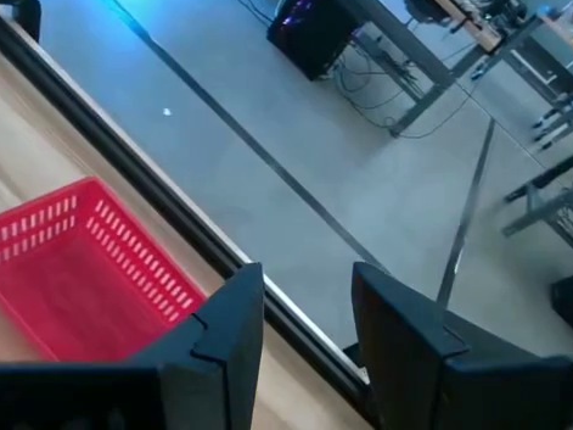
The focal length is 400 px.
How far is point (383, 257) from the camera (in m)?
2.18
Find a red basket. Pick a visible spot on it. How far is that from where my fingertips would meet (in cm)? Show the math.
Where the fingertips would meet: pixel (312, 279), depth ~ 10.9 cm
Red basket: pixel (63, 257), depth ~ 33.7 cm
Forward = object depth - fingertip depth = 33.7 - 10.9 = 22.8 cm
Right of the fingertips ~ -19.2 cm
Down from the fingertips ~ 2.1 cm
Straight-line distance = sqrt(forward**2 + right**2 + down**2) = sqrt(22.8**2 + (-19.2)**2 + 2.1**2) = 29.9 cm
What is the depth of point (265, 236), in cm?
180.8
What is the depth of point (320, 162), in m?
2.38
